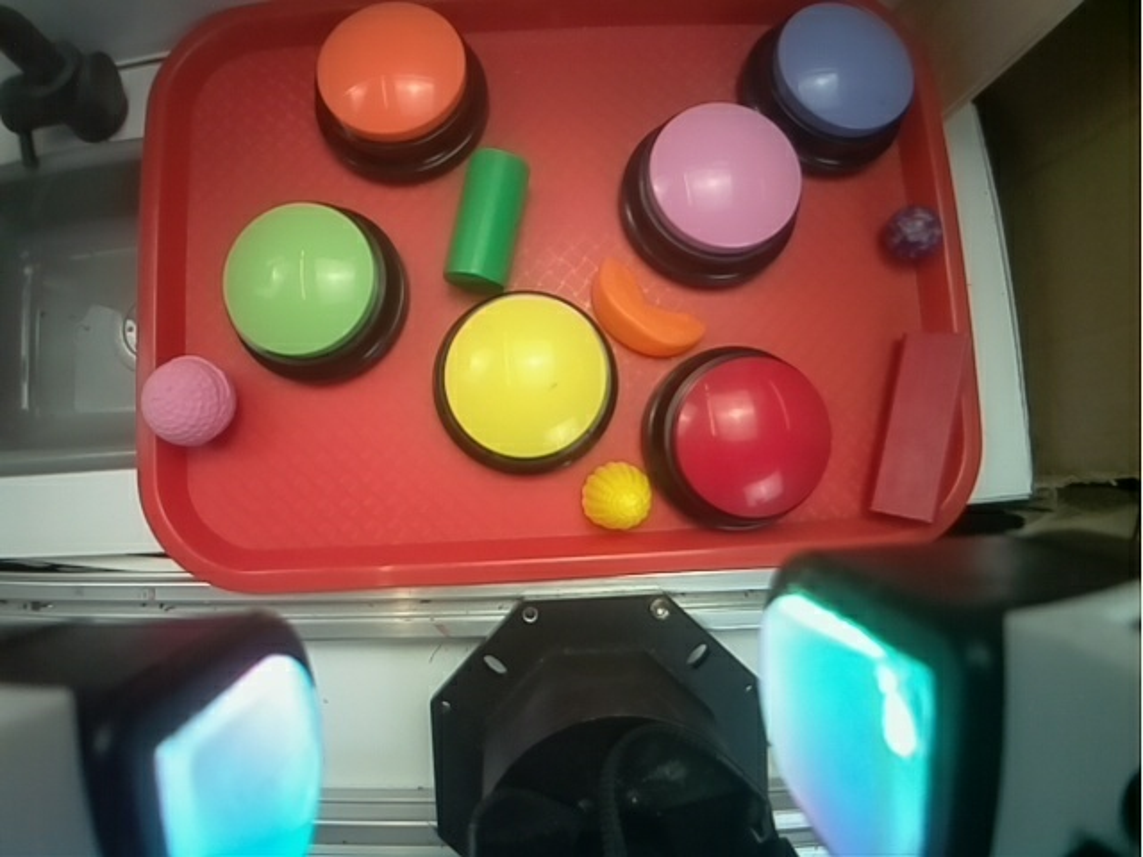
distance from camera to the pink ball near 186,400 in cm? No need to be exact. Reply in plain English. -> The pink ball near 186,400 is at a depth of 26 cm.
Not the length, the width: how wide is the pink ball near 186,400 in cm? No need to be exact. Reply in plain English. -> The span of the pink ball near 186,400 from edge to edge is 4 cm.
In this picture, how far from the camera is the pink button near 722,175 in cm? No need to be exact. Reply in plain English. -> The range from the camera to the pink button near 722,175 is 26 cm.
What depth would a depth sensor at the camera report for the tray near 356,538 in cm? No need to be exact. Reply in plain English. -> The camera is separated from the tray near 356,538 by 28 cm.
